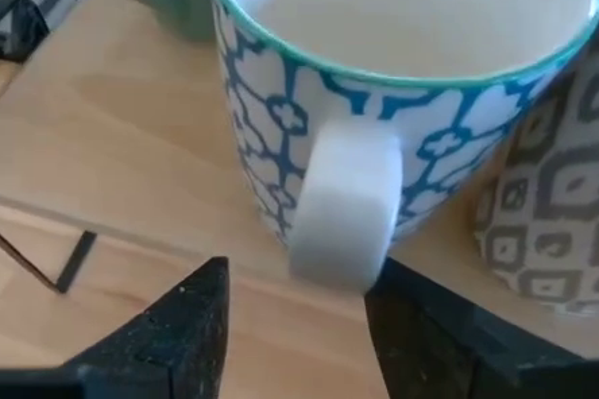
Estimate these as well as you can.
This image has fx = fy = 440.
Select one: which is farther from the gripper's fingertips, the grey patterned mug at pixel column 583, row 209 or the blue-patterned mug at pixel column 348, row 115?
[A] the grey patterned mug [B] the blue-patterned mug
Answer:
A
left or right: which way does the white handle go to reach the grey patterned mug at pixel column 583, row 209?
[A] left [B] right
Answer:
B
In camera depth, does carrying the white handle to the grey patterned mug at pixel column 583, row 209 take it farther from the lens or closer to the lens?
[A] closer [B] farther
Answer:
B
Picture-wise, does getting the blue-patterned mug at pixel column 348, row 115 to the white handle require moving it down or up?
[A] down [B] up
Answer:
A
